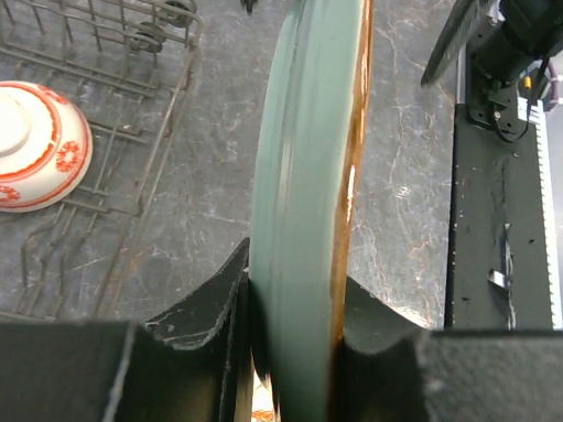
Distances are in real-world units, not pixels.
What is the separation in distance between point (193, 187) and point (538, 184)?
409 millimetres

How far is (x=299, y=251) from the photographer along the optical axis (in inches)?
3.06

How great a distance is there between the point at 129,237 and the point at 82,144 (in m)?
0.089

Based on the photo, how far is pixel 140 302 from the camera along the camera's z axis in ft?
1.201

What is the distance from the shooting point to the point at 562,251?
1.594ft

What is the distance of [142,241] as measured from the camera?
38.5cm

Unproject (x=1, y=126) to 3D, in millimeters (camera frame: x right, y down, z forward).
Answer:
(-210, -64, 322)

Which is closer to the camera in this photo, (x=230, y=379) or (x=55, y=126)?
(x=230, y=379)

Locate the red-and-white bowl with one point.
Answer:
[11,142]

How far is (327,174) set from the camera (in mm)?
74

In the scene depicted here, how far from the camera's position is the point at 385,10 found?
1.886 ft

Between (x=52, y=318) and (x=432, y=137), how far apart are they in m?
0.432

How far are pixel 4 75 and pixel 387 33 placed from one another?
0.445m

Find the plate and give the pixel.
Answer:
(309,204)

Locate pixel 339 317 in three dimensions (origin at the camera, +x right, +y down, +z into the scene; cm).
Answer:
(1.0, 1.9, 7.7)

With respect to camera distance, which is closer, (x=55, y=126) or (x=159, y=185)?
(x=55, y=126)

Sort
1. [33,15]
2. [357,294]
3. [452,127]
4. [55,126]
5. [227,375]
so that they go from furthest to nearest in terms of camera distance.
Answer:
[452,127]
[33,15]
[55,126]
[357,294]
[227,375]

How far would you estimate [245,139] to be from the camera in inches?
17.61

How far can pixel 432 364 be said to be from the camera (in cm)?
3.3
